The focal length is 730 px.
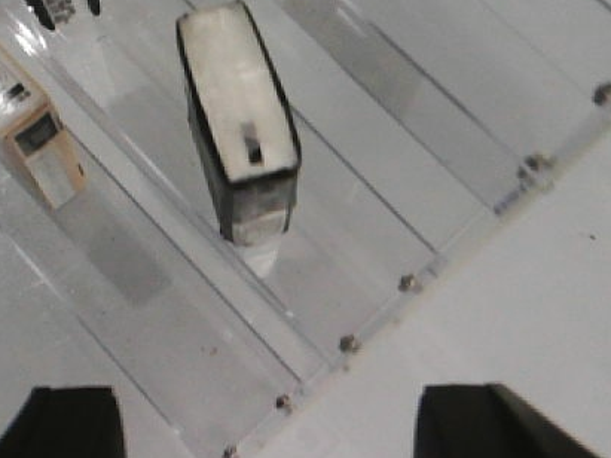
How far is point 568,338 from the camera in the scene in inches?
14.28

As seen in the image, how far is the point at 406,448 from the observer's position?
0.337m

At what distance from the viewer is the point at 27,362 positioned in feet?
1.069

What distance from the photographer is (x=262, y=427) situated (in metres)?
0.329

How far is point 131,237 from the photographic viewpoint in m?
0.349

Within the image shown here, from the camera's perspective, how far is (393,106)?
1.276ft

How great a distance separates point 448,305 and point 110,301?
0.162 metres

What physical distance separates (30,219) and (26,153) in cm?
7.2

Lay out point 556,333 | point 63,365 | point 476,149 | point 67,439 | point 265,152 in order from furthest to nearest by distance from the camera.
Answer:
point 476,149, point 556,333, point 63,365, point 265,152, point 67,439

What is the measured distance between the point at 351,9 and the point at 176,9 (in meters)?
0.095

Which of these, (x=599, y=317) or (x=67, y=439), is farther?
(x=599, y=317)

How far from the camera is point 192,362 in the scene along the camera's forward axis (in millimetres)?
336

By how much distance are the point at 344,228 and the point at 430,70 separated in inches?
4.00

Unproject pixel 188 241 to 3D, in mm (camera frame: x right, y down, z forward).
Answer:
(-57, 6, 353)

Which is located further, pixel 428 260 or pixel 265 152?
pixel 428 260

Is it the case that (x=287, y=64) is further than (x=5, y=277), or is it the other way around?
(x=287, y=64)

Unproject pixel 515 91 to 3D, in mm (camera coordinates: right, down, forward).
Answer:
(111, -73, 401)

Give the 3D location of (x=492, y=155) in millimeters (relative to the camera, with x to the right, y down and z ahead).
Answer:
(96, -38, 388)

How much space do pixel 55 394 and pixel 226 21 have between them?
0.141m

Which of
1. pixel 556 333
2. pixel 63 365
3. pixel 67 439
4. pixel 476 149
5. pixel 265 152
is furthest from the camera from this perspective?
pixel 476 149

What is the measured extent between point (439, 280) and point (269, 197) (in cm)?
16.5

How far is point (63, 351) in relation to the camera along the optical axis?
32.9 centimetres

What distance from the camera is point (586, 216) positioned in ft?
1.260
